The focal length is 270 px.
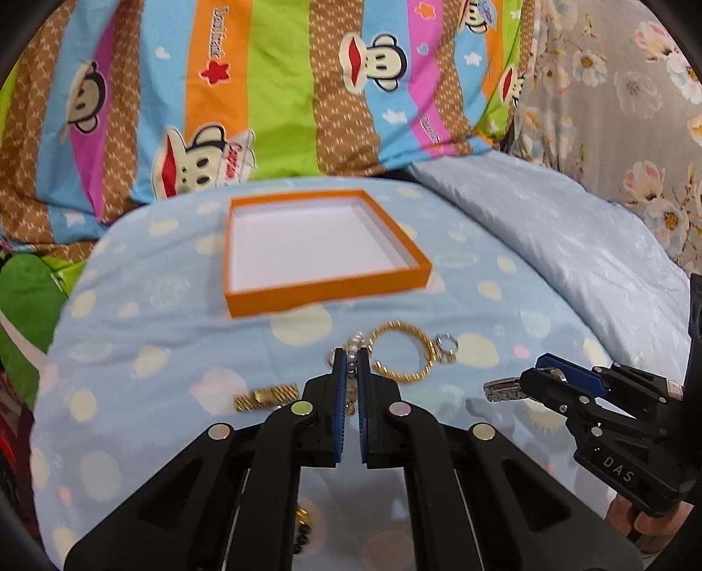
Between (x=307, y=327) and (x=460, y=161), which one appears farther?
(x=460, y=161)

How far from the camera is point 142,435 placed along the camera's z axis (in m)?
0.133

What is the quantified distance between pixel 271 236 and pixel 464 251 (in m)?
0.267

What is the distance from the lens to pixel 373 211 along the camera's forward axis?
1.263ft

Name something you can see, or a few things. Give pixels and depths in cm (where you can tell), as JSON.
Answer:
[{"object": "pale blue spotted bedsheet", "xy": [483, 316], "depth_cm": 26.5}, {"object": "white pearl strand", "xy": [353, 356]}]

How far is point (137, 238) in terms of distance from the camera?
305 mm

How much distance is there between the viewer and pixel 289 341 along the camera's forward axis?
0.221 m

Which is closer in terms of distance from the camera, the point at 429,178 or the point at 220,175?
the point at 220,175

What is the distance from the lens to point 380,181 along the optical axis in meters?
0.530

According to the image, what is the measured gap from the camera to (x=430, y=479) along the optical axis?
0.045m

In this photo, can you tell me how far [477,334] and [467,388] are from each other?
65 mm

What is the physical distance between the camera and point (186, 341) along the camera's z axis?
0.668 ft

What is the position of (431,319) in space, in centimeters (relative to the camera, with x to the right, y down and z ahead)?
(7.9, 3.3, 25.4)

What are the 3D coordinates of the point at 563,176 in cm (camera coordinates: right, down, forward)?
(85.7, -43.8, 76.7)

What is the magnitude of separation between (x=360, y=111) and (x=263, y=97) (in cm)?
22.6

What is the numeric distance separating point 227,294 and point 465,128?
0.797 meters

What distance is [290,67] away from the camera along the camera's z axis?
1.446ft
